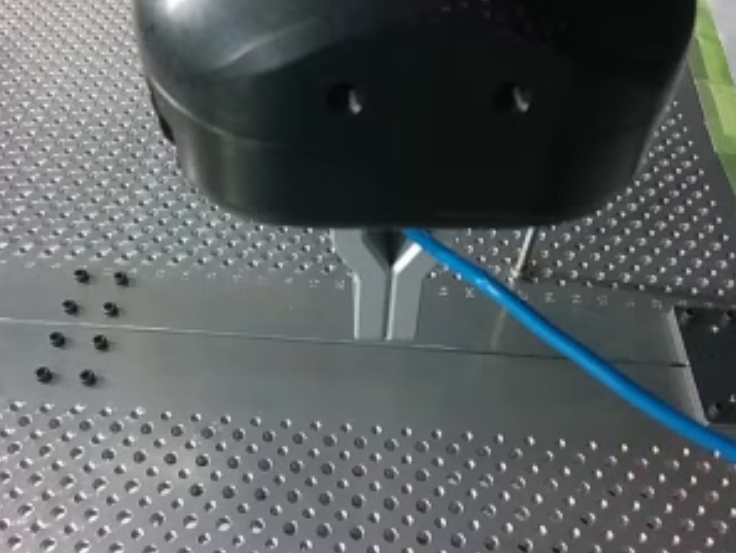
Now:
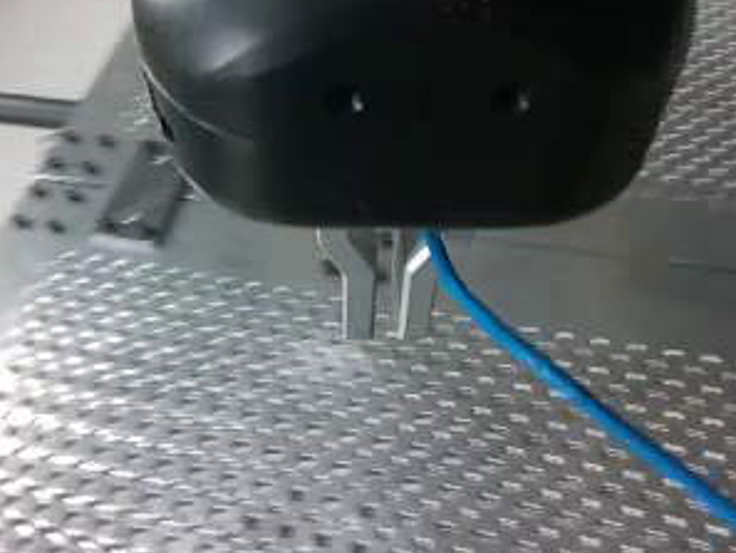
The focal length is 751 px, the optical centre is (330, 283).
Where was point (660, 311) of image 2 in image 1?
[343, 394]
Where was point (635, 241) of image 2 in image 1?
[326, 332]
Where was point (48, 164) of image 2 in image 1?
out of view
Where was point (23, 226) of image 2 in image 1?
out of view
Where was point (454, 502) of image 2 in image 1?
out of view
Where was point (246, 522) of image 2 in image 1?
out of view
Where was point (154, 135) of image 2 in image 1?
out of view
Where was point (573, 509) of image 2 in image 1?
out of view
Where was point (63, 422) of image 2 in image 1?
out of view
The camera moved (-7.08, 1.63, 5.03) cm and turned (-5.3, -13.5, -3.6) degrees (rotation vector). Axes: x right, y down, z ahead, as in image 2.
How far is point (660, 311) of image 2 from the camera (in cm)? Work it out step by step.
Same point in image 1: (343, 394)
Lens distortion: small
With the camera's turn undone = (343, 394) rotated by (5.3, 13.5, 3.6) degrees = (518, 332)
Shift in x = 518 - 660 = -142 px
Pixels from centre = 518 - 330 = 188 px
Depth = (focal length * move right - pixels from centre * move ahead) / shift = (751 * (-7.08) - 188 * 5.03) / (-142) = (-5317.08 - 945.64) / (-142) = -6262.72 / (-142) = 44.1 cm
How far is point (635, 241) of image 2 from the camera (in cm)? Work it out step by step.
Same point in image 1: (326, 332)
Lens distortion: small
With the camera's turn undone = (326, 332) rotated by (5.3, 13.5, 3.6) degrees = (505, 268)
Shift in x = 505 - 635 = -130 px
Pixels from centre = 505 - 330 = 175 px
Depth = (focal length * move right - pixels from centre * move ahead) / shift = (751 * (-7.08) - 175 * 5.03) / (-130) = (-5317.08 - 880.25) / (-130) = -6197.33 / (-130) = 47.7 cm
